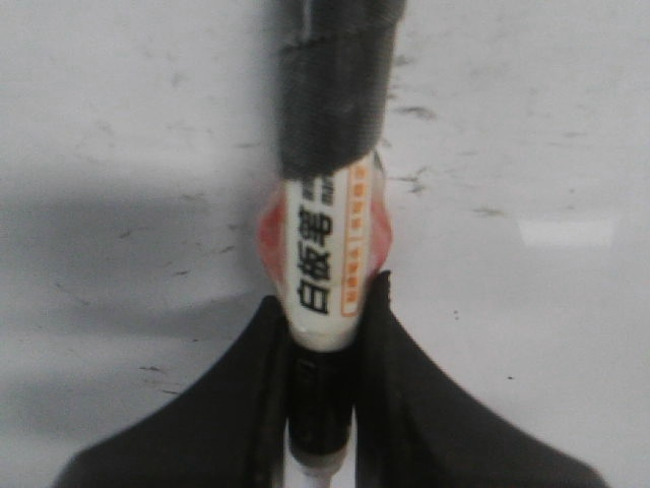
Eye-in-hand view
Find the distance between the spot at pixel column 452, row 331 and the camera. 13.7 centimetres
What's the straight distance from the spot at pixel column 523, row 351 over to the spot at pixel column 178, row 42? 11.8 centimetres
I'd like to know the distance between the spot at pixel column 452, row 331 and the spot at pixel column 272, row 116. 7.7 centimetres
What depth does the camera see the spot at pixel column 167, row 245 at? 12.4 centimetres
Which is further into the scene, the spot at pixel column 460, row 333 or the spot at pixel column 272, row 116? the spot at pixel column 460, row 333
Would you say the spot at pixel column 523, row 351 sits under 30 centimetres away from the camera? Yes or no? yes
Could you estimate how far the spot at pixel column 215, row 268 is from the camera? 12.8 centimetres
